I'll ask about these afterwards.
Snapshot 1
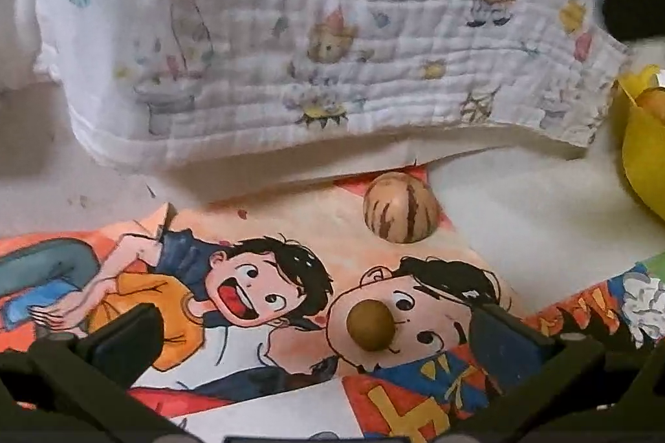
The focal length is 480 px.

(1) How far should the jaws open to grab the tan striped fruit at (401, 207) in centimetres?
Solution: 5.6
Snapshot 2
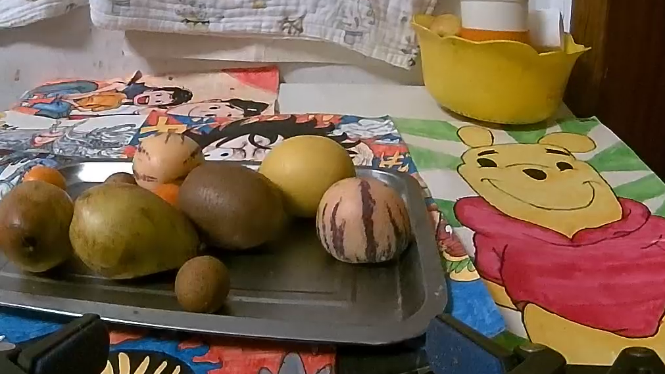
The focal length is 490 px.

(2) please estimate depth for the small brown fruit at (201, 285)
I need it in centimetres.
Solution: 23.0
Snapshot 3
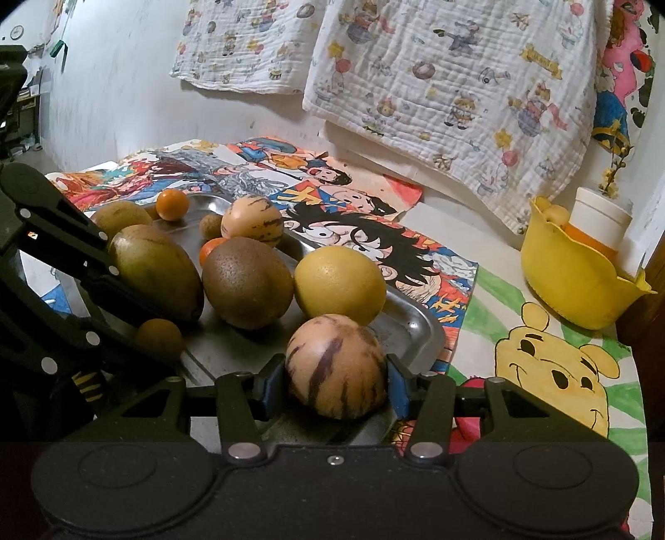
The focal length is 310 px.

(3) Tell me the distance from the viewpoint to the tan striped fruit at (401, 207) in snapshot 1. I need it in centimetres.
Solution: 31.5
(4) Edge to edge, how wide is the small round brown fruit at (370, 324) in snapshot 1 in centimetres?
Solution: 2.7
